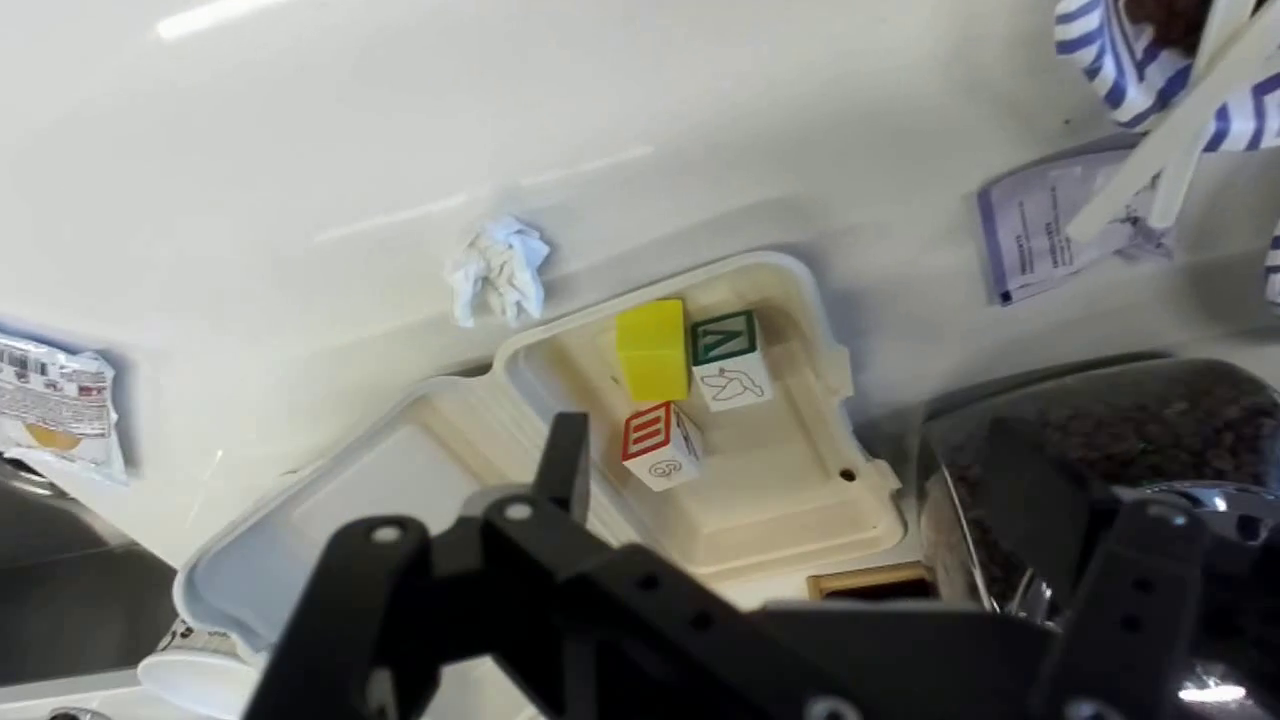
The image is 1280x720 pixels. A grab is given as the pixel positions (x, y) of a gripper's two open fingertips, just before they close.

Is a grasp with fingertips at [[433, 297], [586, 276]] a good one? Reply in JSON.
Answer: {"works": false, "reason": "blocked"}

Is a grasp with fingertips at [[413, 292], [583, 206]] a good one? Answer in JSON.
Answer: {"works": true}

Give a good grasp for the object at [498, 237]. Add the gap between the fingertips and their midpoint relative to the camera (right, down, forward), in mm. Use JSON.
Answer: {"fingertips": [[430, 266], [578, 248]], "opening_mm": 64, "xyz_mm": [-60, -44, 310]}

